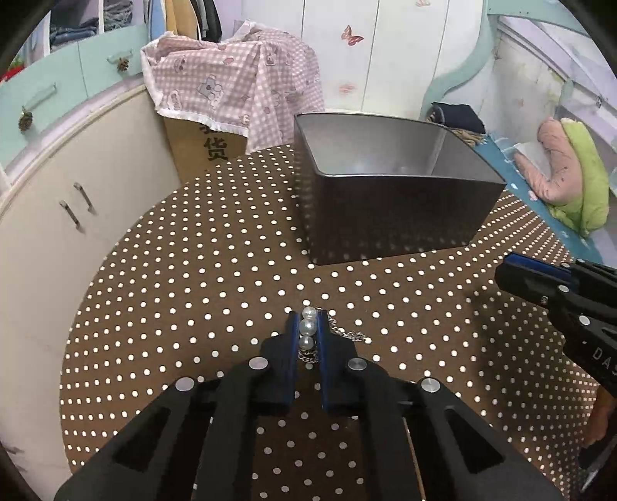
**Quick sanity check: pixel <160, 95> more than 100 cm out from the camera?
A: Yes
B: No**
B

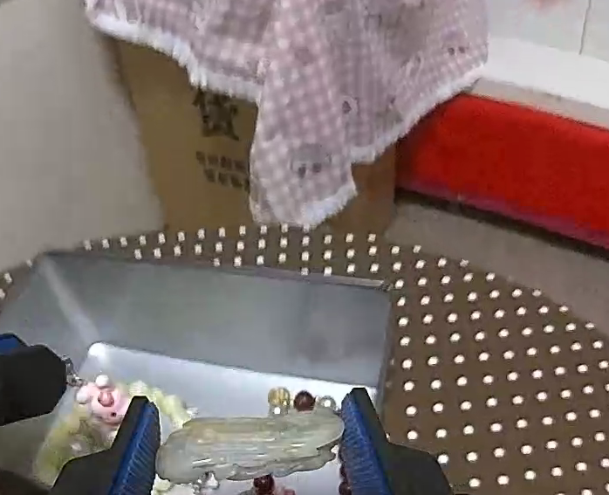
**Quick sanity check: pixel <340, 344> more than 10 cm out from the camera?
A: No
B: Yes**
B

